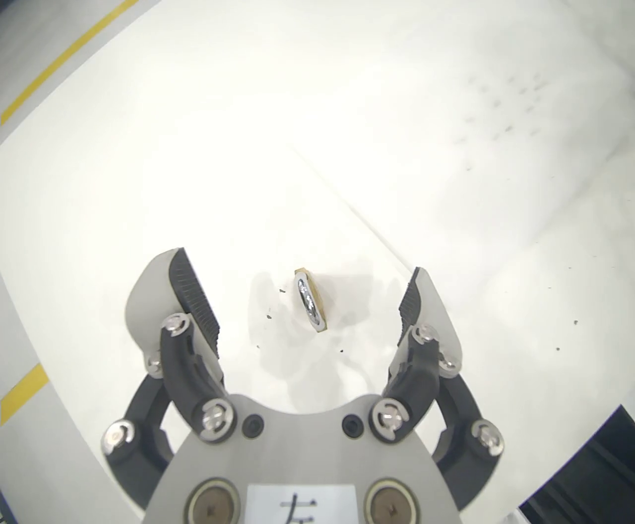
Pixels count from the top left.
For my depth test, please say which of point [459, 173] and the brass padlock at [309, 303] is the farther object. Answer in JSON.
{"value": "point [459, 173]"}

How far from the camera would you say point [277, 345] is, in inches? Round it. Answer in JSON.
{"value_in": 8}

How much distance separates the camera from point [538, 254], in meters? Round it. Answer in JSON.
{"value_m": 0.18}

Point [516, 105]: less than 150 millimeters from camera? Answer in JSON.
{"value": false}

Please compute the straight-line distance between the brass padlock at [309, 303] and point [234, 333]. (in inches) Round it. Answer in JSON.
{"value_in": 4}

